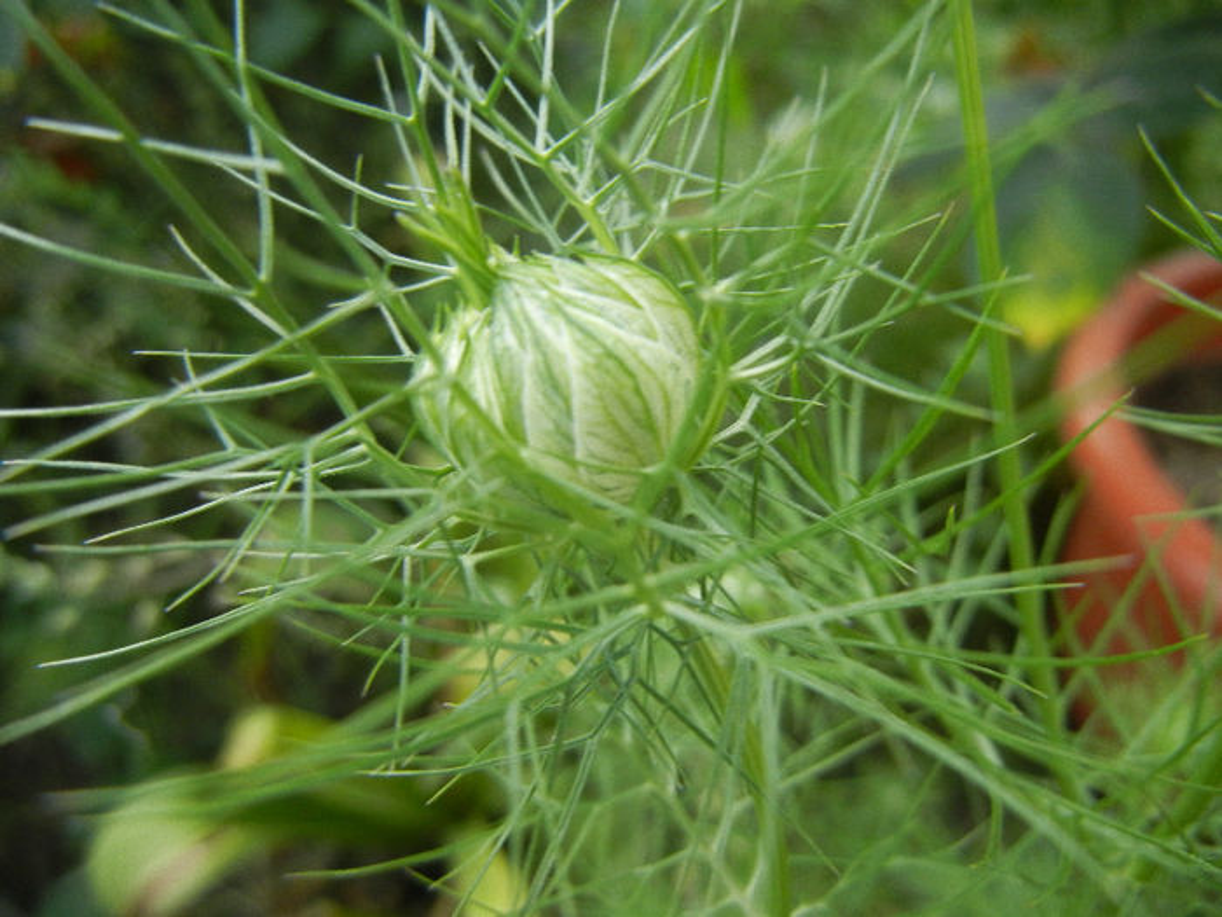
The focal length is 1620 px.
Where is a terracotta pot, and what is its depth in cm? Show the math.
Location: (1133, 472)
Endpoints: (1130, 678), (1151, 266)
Span in pixels = √((1151 - 1130)² + (678 - 266)²) = 413 px
Real span ≈ 10.0 cm
Distance from the camera = focal length · real span / span in pixels = 1620 · 10.0 / 413 = 39.2 cm
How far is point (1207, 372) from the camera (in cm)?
48.8
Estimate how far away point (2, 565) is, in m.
0.444
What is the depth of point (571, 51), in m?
0.513
